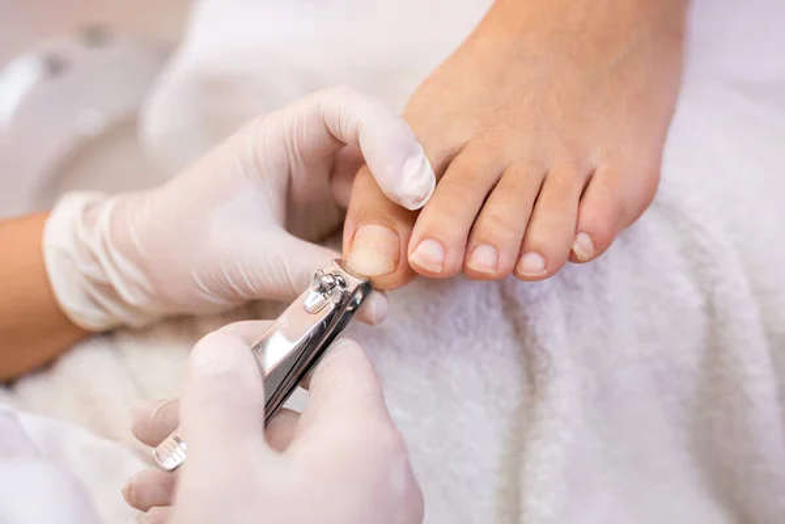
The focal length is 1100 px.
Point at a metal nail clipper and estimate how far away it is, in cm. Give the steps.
Position in the image: (292, 343)
Opposite edges: (169, 469), (360, 278)
Apparent size = sqrt((360 - 169)^2 + (469 - 278)^2) = 270 px
Actual size: about 8.8 cm
Distance = focal length * actual size / apparent size = 1100 * 8.8 / 270 = 35.9 cm
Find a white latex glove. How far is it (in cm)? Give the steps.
Position in the image: (232, 215)
Opposite edges: (55, 294), (412, 140)
Apparent size = sqrt((412 - 55)^2 + (294 - 140)^2) = 389 px
Actual size: about 15.0 cm
Distance = focal length * actual size / apparent size = 1100 * 15.0 / 389 = 42.4 cm
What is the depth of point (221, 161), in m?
0.426
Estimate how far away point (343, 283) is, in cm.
37.2
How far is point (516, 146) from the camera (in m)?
0.428
